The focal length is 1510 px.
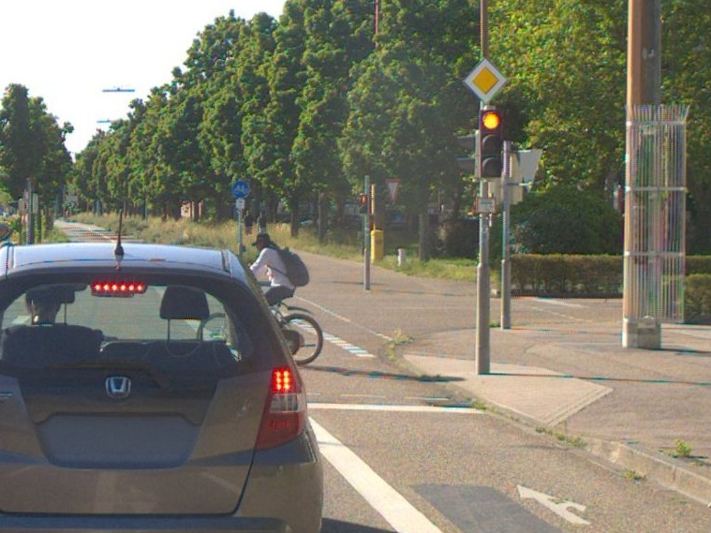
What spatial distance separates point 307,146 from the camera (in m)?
66.4

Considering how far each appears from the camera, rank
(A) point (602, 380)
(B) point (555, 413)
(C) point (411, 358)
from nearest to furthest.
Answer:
1. (B) point (555, 413)
2. (A) point (602, 380)
3. (C) point (411, 358)

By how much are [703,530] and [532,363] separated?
11.3m

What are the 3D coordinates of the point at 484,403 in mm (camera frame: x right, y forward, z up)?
(1333, 16120, -1364)

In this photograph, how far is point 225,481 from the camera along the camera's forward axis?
5690mm

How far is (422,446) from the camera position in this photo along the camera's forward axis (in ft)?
40.2

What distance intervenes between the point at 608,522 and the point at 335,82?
2343 inches

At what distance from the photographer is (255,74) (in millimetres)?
78903

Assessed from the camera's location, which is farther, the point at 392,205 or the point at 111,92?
the point at 111,92

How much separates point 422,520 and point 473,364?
1176cm

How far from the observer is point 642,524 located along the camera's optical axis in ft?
30.3

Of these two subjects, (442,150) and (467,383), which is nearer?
(467,383)

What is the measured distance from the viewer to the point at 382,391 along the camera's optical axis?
672 inches

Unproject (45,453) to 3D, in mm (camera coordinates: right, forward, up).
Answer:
(-1161, 5604, -673)

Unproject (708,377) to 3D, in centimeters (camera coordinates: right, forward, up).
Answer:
(405, 1818, -122)

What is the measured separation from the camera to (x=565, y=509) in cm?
945

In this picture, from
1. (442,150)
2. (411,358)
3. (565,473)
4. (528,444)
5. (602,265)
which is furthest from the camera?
(442,150)

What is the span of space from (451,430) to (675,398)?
11.4 ft

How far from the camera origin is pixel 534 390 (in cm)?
1724

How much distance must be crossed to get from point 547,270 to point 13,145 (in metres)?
21.3

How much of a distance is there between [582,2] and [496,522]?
50020mm

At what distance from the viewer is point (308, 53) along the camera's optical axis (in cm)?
6583

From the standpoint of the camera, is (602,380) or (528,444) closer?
(528,444)
